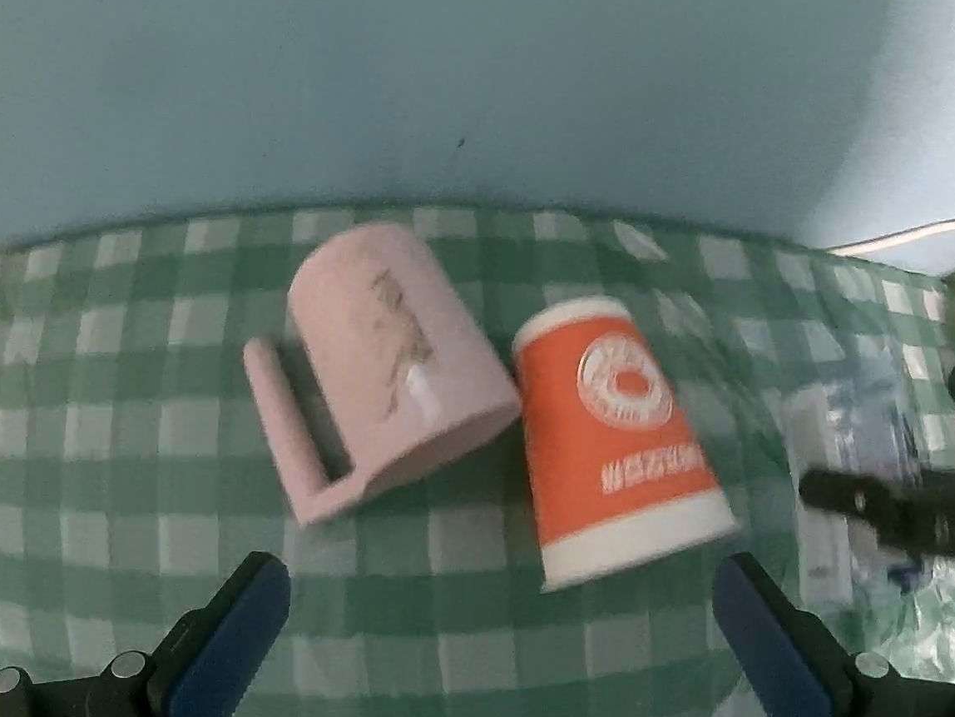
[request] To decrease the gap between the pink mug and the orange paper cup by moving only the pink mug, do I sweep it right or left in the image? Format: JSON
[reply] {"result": "right"}
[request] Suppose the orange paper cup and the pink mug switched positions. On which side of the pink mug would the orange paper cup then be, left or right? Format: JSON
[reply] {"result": "left"}
